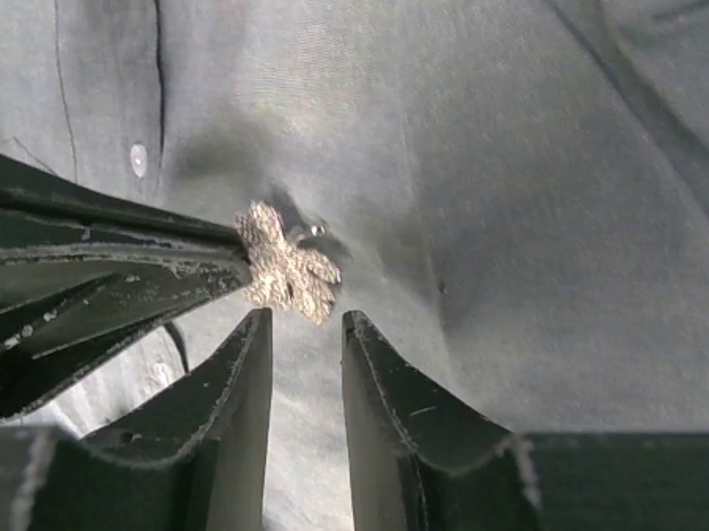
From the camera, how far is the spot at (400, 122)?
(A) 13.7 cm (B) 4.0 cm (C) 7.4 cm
(A) 13.7 cm
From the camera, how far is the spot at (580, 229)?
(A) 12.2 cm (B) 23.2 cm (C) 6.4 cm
(A) 12.2 cm
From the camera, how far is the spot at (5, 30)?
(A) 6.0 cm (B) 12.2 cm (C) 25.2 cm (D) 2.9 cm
(C) 25.2 cm
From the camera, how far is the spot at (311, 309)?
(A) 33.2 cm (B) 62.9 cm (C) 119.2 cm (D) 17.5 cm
(D) 17.5 cm
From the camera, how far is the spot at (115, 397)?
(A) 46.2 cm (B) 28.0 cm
(B) 28.0 cm
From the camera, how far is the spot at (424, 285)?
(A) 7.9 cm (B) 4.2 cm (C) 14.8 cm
(C) 14.8 cm
